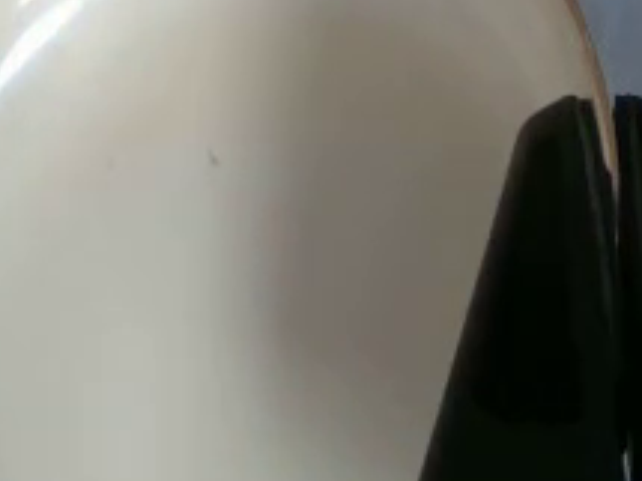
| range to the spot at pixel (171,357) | 17 centimetres |
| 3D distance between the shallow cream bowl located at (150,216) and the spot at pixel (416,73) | 5 centimetres |
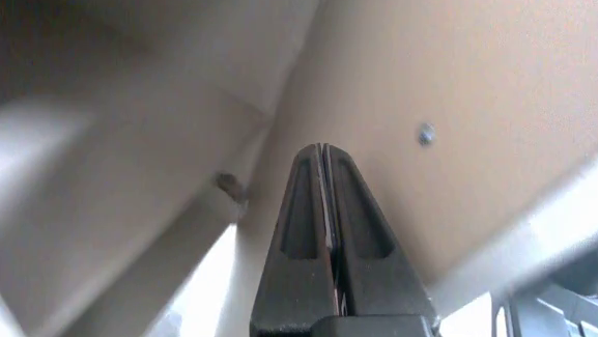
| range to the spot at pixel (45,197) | 30 centimetres |
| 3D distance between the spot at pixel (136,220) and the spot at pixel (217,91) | 24 centimetres |
